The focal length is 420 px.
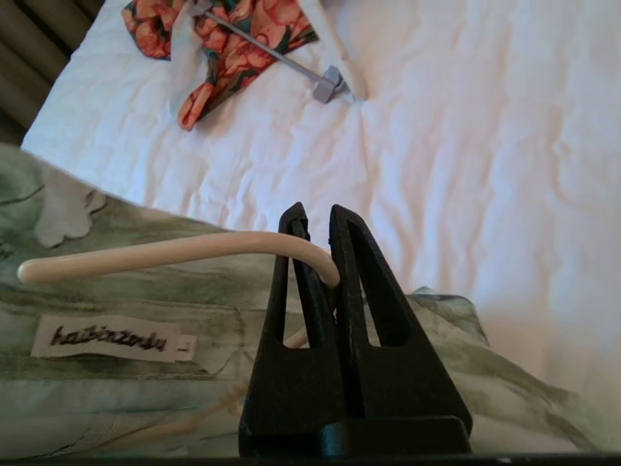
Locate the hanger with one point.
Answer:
[167,254]

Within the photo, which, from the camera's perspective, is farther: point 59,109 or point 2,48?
point 2,48

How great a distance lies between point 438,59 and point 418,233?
0.829ft

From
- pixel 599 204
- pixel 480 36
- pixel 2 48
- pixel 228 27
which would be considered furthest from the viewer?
pixel 2 48

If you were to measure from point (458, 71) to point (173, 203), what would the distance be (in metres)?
0.421

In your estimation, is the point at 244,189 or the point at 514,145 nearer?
the point at 514,145

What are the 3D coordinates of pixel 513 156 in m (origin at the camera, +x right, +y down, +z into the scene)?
(0.221, -0.084, 0.466)

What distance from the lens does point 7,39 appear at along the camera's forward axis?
1262 millimetres

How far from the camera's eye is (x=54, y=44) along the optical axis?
4.451 feet

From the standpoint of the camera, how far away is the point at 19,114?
1312 mm

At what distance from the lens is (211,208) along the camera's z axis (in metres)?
0.572

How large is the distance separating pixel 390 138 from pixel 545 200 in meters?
0.188

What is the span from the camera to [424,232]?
0.461 meters

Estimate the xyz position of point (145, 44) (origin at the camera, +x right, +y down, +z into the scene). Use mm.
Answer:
(-297, -338, 736)

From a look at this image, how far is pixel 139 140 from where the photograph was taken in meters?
0.672

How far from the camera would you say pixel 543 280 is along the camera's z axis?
40.5 centimetres

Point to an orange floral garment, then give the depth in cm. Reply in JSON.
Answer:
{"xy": [238, 45], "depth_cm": 66.5}

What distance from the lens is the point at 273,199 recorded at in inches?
21.50

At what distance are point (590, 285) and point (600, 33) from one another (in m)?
0.308
